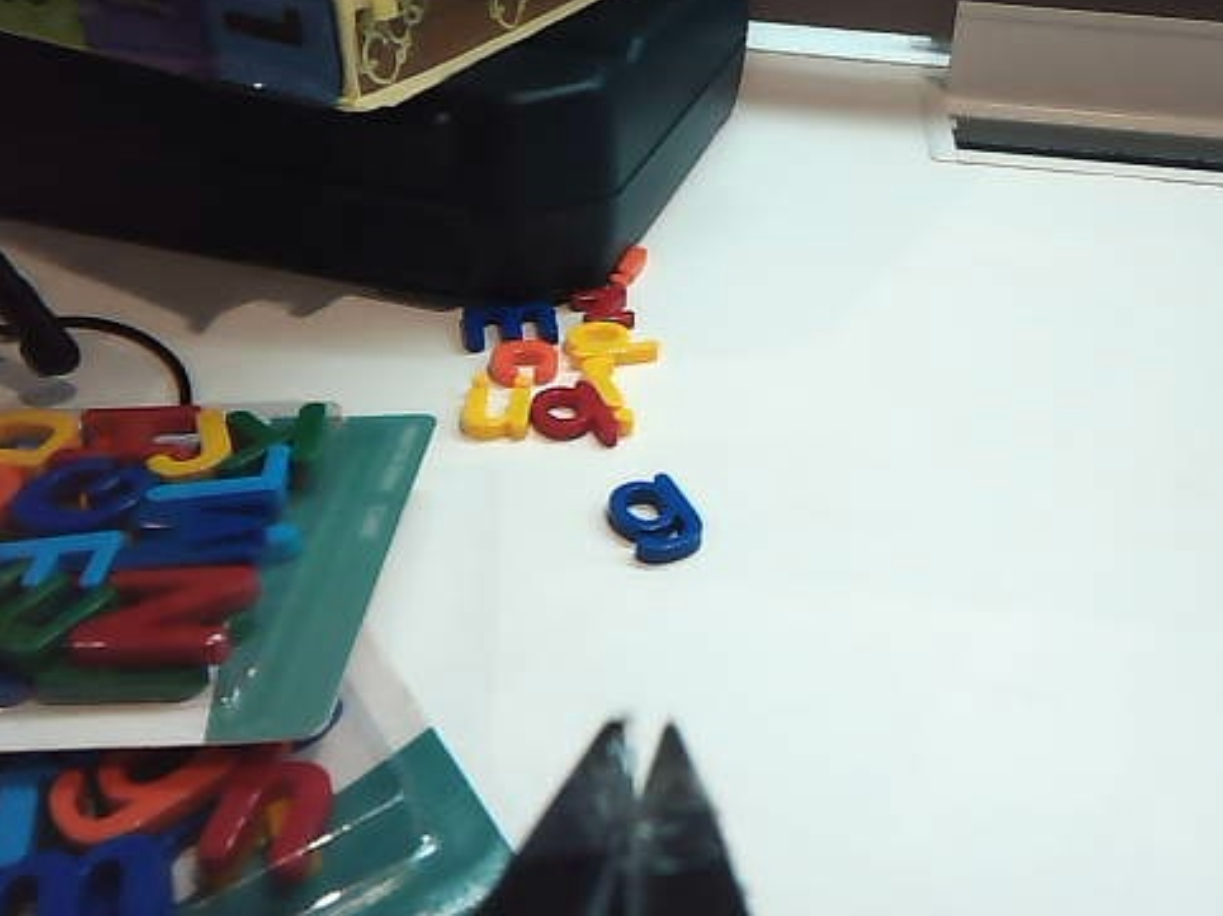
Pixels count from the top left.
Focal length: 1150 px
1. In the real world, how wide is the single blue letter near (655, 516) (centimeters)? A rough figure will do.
2 cm.
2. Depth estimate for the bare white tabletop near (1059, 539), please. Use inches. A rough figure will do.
14 in.
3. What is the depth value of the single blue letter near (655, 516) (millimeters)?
344 mm.
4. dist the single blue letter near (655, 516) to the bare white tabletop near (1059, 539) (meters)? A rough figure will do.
0.12 m.
